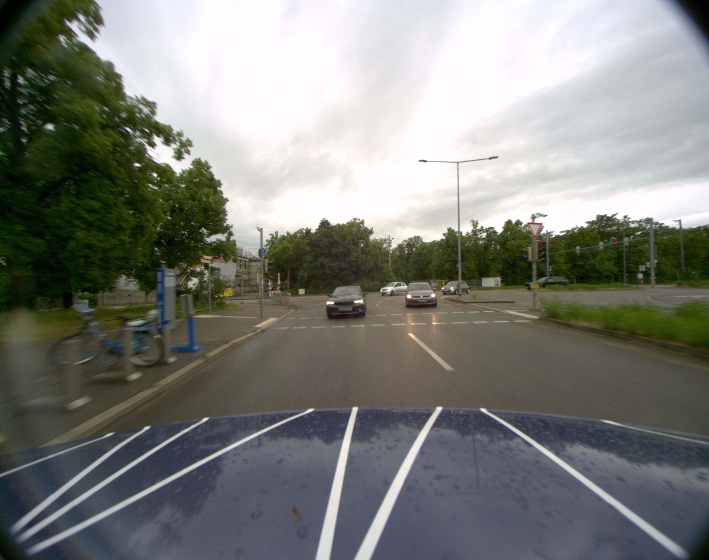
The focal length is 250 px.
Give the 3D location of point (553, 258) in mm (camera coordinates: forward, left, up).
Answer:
(46565, -37001, 4466)

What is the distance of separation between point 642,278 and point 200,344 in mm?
70870

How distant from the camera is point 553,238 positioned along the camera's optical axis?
4612 centimetres

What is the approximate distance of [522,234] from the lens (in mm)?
44892

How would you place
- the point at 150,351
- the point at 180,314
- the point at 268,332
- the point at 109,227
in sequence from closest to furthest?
the point at 150,351
the point at 180,314
the point at 268,332
the point at 109,227

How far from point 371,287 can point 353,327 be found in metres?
39.3

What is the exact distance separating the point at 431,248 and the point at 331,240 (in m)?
34.1

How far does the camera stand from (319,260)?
45.3 meters

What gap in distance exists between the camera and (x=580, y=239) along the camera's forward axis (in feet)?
154

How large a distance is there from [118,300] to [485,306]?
63.3 meters

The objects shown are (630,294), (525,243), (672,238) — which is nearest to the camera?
(630,294)

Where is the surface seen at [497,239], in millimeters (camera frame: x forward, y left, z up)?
(44297, -25186, 7618)

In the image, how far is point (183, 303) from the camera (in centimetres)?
518

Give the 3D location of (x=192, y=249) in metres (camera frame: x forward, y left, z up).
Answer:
(15.84, 10.37, 2.09)

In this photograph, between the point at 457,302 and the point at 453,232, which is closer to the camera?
the point at 457,302

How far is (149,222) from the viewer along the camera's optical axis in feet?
34.5

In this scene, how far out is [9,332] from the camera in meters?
6.85

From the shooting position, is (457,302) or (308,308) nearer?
(457,302)

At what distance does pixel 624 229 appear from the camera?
4814cm

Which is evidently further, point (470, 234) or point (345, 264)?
point (470, 234)

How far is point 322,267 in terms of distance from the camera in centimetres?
4669

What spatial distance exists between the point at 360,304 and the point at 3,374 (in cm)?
931

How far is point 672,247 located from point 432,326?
7005 centimetres
